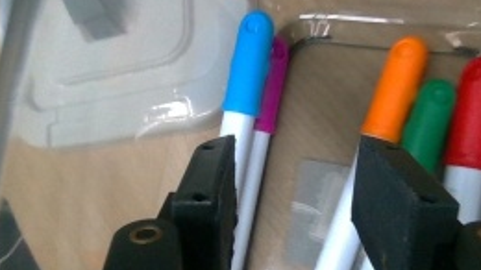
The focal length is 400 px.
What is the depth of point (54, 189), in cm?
24.4
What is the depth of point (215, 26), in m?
0.215
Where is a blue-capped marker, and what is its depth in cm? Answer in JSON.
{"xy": [248, 61], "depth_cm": 17.6}
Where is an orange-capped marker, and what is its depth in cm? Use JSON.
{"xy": [382, 102], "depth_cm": 17.3}
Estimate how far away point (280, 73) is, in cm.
19.4
